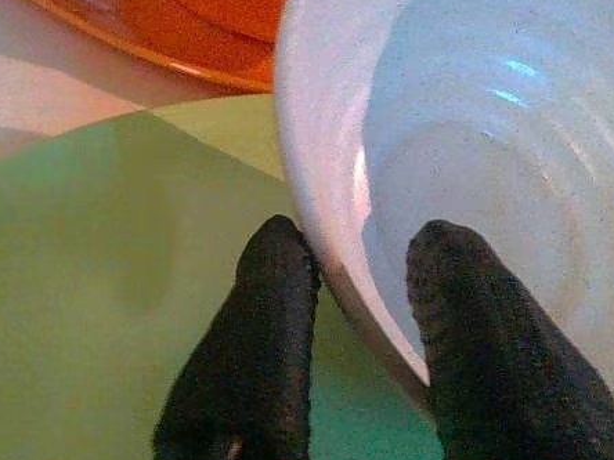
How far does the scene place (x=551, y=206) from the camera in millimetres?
165

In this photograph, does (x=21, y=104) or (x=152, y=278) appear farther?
(x=21, y=104)

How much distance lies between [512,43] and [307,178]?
0.100 m

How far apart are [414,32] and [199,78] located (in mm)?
85

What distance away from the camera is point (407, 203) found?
146 millimetres

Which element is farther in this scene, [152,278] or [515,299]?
[152,278]

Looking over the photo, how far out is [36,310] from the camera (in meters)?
0.123

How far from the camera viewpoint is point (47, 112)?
0.182 meters

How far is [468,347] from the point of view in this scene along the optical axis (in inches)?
2.86

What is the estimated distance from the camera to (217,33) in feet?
0.747

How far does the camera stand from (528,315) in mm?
71

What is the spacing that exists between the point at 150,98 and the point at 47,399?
117 millimetres

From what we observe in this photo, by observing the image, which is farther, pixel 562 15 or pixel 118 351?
pixel 562 15

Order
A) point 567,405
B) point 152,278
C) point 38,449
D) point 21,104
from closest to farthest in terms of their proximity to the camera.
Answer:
point 567,405 < point 38,449 < point 152,278 < point 21,104

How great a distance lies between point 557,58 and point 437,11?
0.040 m

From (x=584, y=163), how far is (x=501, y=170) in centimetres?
2.7

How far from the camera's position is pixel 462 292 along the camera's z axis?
7.9 centimetres

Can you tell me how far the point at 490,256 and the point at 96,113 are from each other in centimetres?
14.9

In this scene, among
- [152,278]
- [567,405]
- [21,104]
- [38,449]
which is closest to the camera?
[567,405]

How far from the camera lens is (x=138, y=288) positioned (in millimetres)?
135

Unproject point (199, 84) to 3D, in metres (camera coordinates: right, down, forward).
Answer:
(-0.041, -0.055, 0.211)

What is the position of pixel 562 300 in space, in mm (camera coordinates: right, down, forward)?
(72, 20, 157)

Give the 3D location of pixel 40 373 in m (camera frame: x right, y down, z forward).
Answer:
(-0.055, 0.030, 0.116)
